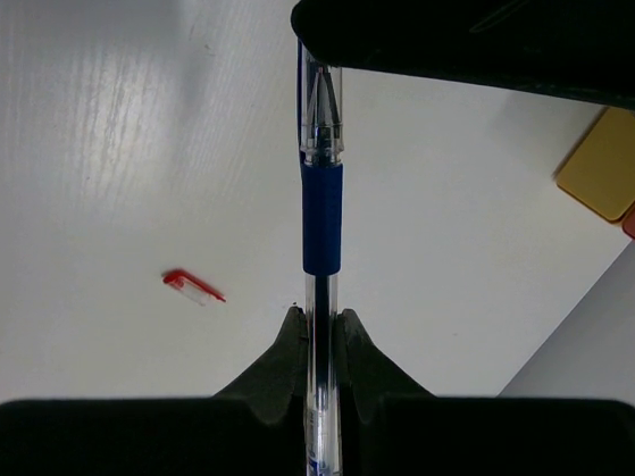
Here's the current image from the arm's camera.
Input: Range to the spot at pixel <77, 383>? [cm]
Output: 32.8 cm.
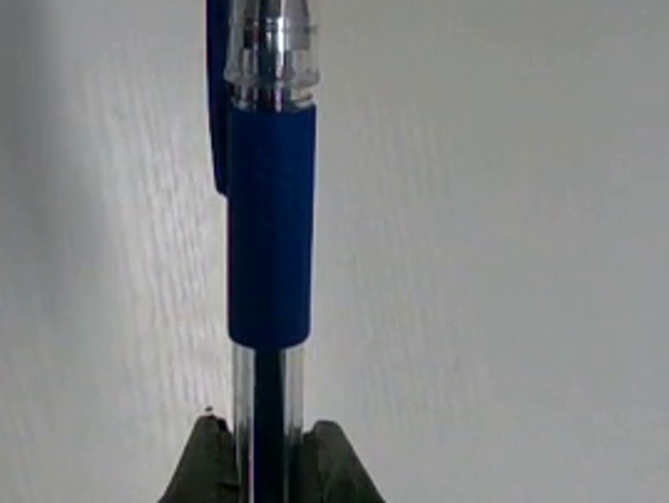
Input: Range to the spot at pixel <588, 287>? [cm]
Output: 37.5 cm.
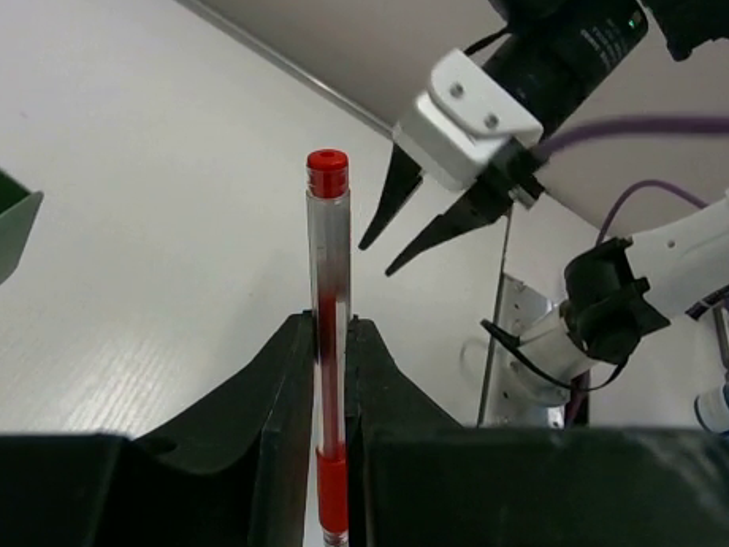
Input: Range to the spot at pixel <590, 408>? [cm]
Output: 66.2 cm.
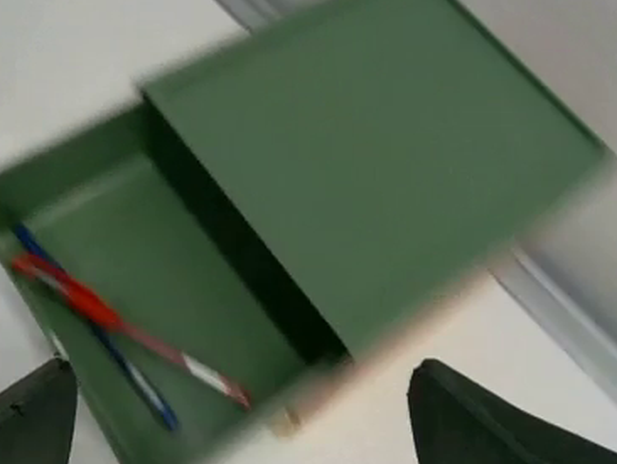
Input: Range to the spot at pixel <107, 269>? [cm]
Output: 36.8 cm.
